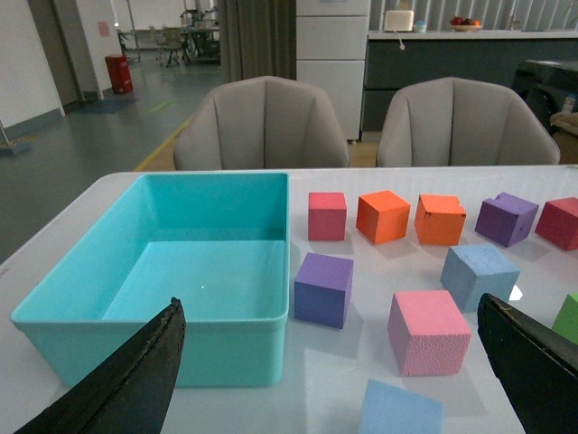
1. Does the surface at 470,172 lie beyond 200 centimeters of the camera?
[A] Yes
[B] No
[B]
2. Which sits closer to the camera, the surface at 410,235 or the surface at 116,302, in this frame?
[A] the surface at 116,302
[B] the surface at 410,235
[A]
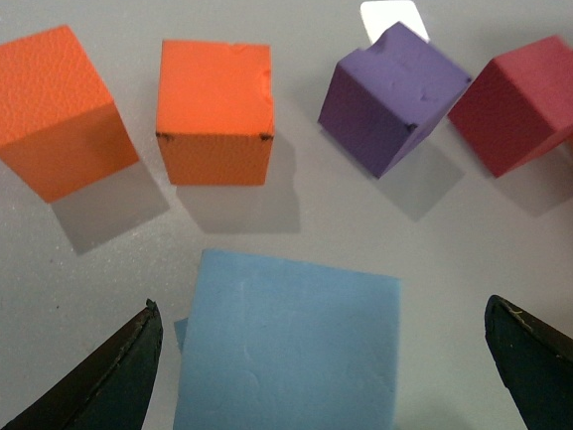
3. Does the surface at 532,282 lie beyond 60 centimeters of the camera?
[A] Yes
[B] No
[B]
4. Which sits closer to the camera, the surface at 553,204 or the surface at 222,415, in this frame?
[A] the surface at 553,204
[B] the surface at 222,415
[B]
